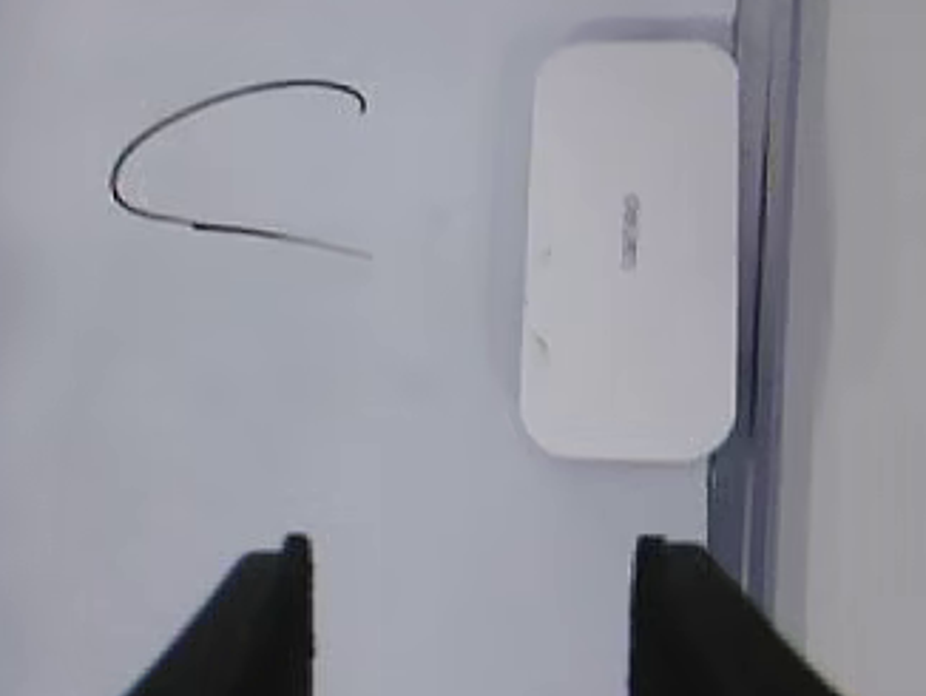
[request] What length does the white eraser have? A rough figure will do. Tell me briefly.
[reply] At its longest, the white eraser measures roughly 13 cm.
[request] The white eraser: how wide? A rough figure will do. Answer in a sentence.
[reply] The width across the white eraser works out to 6 cm.
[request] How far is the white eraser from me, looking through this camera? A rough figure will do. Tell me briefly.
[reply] The scene depth at the white eraser is 40 cm.
